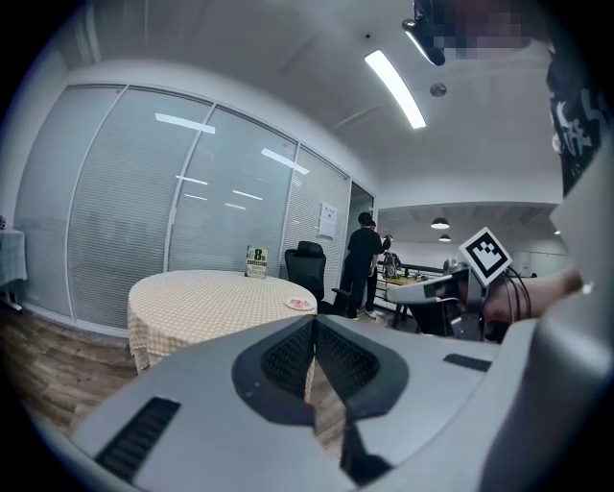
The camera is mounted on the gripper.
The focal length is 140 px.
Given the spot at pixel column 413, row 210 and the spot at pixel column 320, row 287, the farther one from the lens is the spot at pixel column 413, row 210.
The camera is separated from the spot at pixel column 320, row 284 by 1.6m.
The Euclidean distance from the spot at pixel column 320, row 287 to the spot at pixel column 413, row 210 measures 2.9m.
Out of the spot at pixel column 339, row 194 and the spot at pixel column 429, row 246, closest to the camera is the spot at pixel column 339, row 194.
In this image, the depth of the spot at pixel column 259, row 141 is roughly 1.3m.
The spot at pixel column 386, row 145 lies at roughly 2.5m from the camera.
